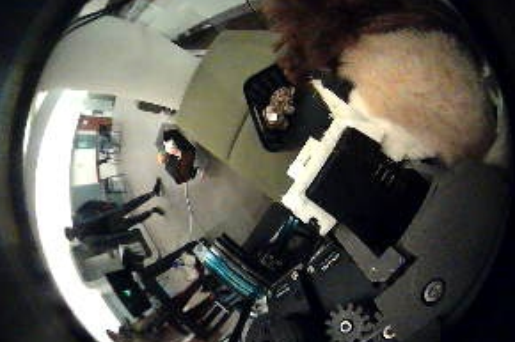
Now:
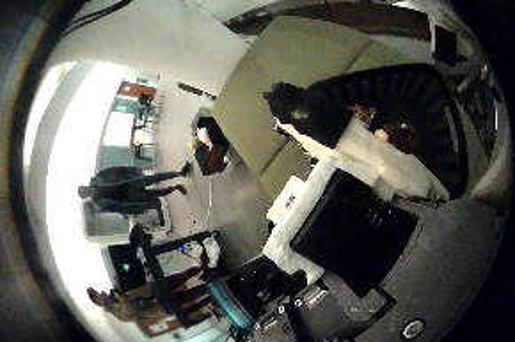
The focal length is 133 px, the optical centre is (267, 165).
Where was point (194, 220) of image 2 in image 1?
[179, 235]
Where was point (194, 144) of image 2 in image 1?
[163, 158]
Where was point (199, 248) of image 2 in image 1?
[192, 259]
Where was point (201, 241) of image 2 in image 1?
[192, 251]
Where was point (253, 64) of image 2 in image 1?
[206, 74]
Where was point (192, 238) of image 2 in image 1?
[182, 250]
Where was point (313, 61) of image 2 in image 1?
[250, 63]
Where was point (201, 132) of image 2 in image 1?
[168, 144]
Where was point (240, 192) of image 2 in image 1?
[216, 193]
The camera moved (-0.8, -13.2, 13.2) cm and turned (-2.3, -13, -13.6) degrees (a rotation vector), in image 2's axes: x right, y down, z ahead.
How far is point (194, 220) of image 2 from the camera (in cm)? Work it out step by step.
Same point in image 1: (179, 235)
Lens distortion: too large to triangulate
Depth: about 188.0 cm
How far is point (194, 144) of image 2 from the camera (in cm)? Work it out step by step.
Same point in image 1: (163, 158)
Lens distortion: too large to triangulate
Depth: about 123.9 cm
